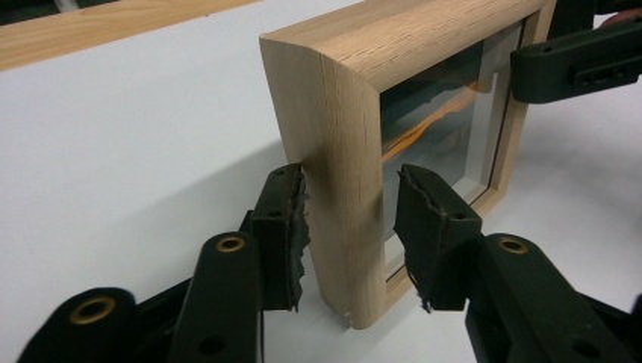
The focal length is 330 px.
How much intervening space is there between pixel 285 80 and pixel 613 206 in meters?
0.24

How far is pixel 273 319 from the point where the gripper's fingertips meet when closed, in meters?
0.07

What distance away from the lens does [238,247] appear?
0.227ft

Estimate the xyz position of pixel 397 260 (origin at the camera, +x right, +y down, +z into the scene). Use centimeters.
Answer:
(3.6, 3.7, 15.4)

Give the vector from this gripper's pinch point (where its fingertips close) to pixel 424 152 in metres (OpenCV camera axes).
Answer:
(0.032, -0.020, 0.019)

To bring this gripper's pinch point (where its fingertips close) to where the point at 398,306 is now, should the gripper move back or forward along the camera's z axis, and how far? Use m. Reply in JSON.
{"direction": "forward", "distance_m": 0.047}

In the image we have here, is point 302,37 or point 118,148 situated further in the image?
point 118,148

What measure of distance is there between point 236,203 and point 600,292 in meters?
0.20

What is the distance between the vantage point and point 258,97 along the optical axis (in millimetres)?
235

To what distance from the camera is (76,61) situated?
0.772ft

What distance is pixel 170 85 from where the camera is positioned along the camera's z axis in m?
0.23

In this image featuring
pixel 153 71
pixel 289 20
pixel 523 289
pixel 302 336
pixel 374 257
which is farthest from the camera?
pixel 289 20

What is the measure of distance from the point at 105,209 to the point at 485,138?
200 mm

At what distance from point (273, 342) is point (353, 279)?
0.209ft

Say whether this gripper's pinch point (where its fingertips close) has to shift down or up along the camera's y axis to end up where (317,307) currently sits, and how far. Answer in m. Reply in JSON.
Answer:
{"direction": "down", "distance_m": 0.053}

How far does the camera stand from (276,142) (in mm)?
212

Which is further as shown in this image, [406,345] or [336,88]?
[406,345]

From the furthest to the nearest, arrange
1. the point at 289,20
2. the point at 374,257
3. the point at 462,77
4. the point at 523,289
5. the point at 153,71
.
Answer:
the point at 289,20, the point at 153,71, the point at 462,77, the point at 374,257, the point at 523,289

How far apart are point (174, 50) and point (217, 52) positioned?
0.03 meters

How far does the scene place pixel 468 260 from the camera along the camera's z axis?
73 millimetres

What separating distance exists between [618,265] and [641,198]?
0.214 feet

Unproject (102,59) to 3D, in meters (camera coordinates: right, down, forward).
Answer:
(-0.161, -0.090, 0.240)

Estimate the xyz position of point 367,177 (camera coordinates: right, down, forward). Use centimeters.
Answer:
(1.2, -0.1, 8.6)

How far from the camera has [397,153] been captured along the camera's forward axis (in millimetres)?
117

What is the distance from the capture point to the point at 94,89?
22.2 centimetres

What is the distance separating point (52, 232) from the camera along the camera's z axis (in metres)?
0.16

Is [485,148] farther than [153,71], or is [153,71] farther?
[153,71]
